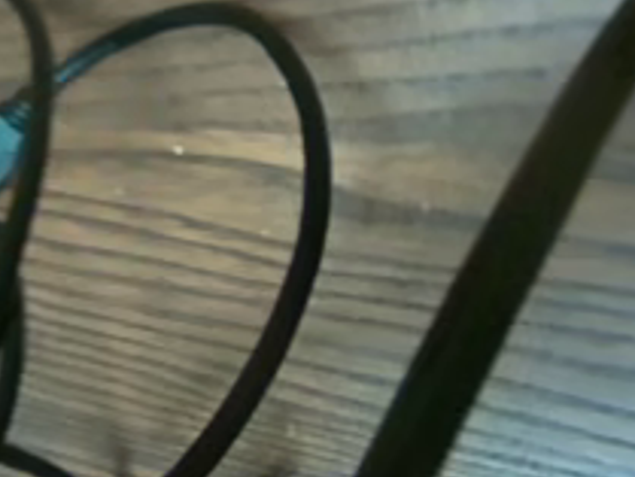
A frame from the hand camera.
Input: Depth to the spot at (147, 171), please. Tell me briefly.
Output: Around 21.8 centimetres.
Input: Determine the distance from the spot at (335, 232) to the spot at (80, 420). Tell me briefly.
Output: They're about 8.8 centimetres apart.
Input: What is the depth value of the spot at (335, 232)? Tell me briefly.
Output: It's 20.2 centimetres away.
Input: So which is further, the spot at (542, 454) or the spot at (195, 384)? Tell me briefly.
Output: The spot at (195, 384), it's more distant.
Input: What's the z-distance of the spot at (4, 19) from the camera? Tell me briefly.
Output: I'd estimate 22.5 centimetres.
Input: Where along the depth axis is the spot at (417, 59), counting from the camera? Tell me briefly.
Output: Its depth is about 18.8 centimetres.
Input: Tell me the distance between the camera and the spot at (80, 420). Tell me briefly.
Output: It's 24.2 centimetres away.
